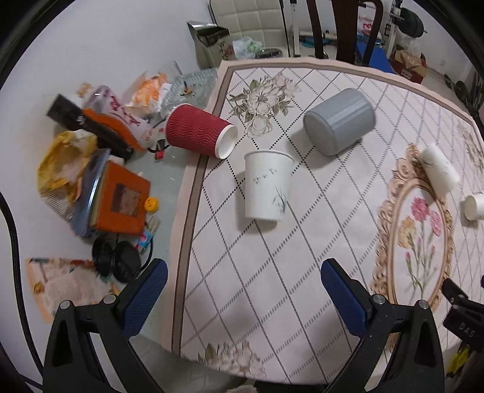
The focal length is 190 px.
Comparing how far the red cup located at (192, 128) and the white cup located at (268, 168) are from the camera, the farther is the red cup.
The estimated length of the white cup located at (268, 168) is 8.9 cm.
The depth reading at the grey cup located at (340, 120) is 21.2 cm.
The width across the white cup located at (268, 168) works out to 5.9 cm.
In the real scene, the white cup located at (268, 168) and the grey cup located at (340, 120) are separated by 12.6 cm, point to point.
